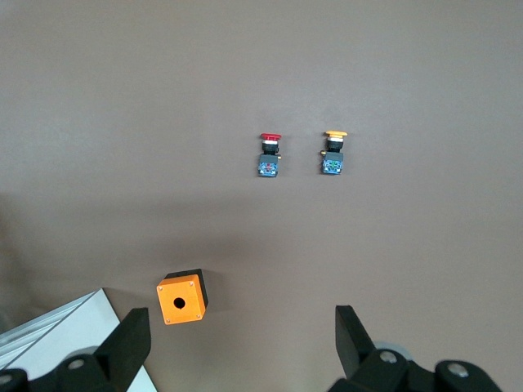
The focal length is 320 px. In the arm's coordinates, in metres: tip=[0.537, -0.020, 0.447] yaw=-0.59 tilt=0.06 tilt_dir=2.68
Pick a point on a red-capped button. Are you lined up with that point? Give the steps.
Red-capped button: at (268, 155)
Spot straight below the gripper: (268, 199)
Offset right in the picture: about 0.001 m
Offset up in the picture: about 0.084 m
Picture right, in the arm's axes = (cos(yaw), sin(yaw)) = (cos(-0.59), sin(-0.59)) = (0.831, -0.556)
Picture up, in the arm's axes = (-sin(yaw), cos(yaw)) = (0.556, 0.831)
Move = offset right * picture right + offset up * picture up = 0.001 * (0.831, -0.556) + 0.084 * (0.556, 0.831) = (0.048, 0.069) m
New position = tip + move = (0.537, -0.020) + (0.048, 0.069) = (0.585, 0.049) m
Length of the move = sqrt(0.048^2 + 0.069^2) = 0.084 m
Lined up (within 0.02 m)? 0.084 >= 0.02, so no
